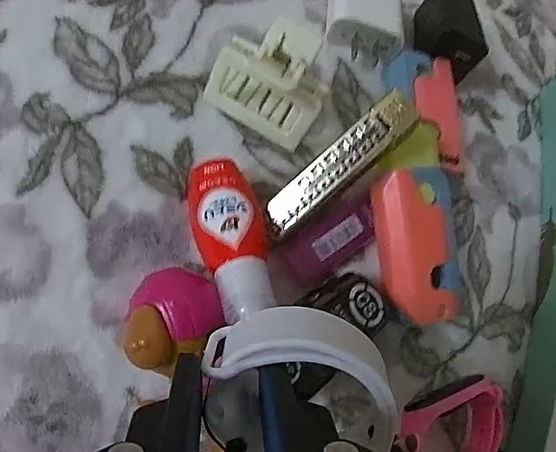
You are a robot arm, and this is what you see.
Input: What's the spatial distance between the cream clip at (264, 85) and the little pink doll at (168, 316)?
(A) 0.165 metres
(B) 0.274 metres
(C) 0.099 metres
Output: C
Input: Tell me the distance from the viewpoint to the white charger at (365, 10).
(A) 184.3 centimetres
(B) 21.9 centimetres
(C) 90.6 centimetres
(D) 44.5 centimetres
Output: B
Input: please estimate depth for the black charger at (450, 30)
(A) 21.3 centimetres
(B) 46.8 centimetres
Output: A
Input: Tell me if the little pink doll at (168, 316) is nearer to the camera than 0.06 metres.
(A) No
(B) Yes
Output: A
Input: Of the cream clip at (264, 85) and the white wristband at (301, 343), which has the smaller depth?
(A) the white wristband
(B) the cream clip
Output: A
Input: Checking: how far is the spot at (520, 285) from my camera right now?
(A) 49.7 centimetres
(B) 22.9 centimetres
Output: B
